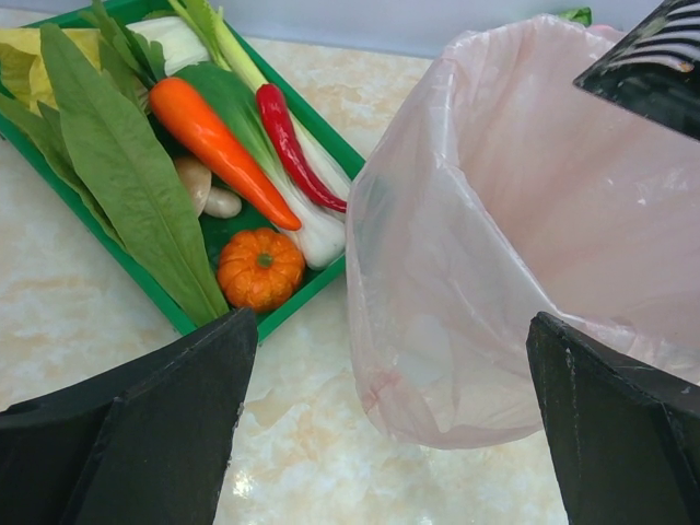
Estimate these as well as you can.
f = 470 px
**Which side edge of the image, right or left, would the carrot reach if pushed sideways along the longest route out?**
Right.

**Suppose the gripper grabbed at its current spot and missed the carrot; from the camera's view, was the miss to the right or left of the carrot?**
Right.

